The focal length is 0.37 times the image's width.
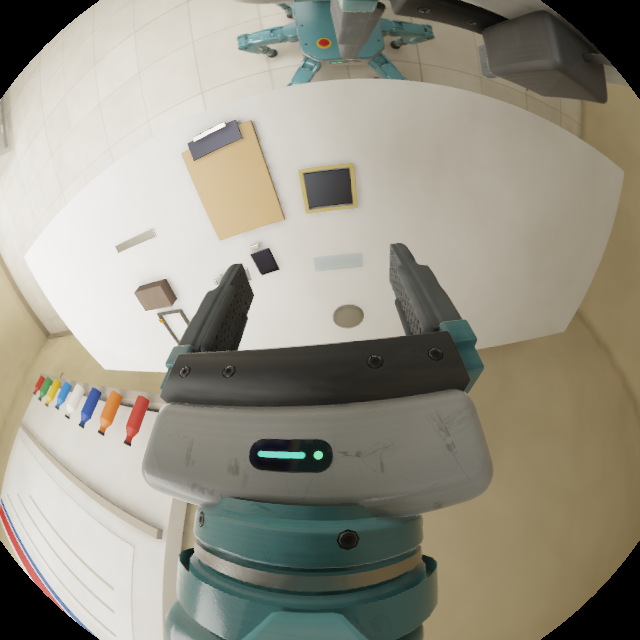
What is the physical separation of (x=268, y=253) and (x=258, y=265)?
0.110 ft

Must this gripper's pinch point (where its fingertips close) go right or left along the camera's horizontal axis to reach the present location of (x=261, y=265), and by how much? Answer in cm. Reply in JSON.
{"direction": "left", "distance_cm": 10.8}

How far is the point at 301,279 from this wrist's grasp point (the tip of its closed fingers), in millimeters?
310

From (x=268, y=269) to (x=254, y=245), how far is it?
0.058 metres

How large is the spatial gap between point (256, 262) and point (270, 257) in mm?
30

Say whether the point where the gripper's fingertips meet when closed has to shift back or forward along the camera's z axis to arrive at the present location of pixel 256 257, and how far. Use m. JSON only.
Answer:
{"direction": "forward", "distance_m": 0.263}

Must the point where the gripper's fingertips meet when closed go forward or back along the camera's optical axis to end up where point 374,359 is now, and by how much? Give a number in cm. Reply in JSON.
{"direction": "back", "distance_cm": 8.8}

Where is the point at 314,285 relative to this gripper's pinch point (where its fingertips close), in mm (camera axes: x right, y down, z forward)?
(-9, -36, 314)

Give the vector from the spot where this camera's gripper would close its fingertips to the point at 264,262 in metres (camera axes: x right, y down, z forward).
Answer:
(-0.102, -0.075, 0.270)

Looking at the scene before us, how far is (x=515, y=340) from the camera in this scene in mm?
584

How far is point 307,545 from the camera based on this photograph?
2.6 cm

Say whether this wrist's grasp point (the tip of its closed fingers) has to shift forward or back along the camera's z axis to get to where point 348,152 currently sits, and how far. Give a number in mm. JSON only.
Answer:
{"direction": "forward", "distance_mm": 140}

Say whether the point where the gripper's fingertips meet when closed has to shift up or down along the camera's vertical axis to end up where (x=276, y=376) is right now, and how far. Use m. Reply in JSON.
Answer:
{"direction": "down", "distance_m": 0.048}

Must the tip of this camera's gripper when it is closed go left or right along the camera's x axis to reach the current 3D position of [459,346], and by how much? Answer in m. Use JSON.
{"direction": "right", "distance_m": 0.051}

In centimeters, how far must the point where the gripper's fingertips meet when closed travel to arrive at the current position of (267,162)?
27.2

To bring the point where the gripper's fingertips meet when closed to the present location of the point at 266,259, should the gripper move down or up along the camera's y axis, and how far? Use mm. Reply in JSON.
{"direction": "up", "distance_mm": 79}

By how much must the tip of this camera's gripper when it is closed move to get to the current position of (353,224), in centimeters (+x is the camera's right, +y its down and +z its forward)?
(5.9, -13.1, 22.5)

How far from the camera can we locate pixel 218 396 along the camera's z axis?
0.060 meters

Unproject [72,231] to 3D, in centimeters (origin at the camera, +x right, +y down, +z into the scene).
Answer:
(-63.5, -22.7, 32.4)

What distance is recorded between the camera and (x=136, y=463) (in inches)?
23.84
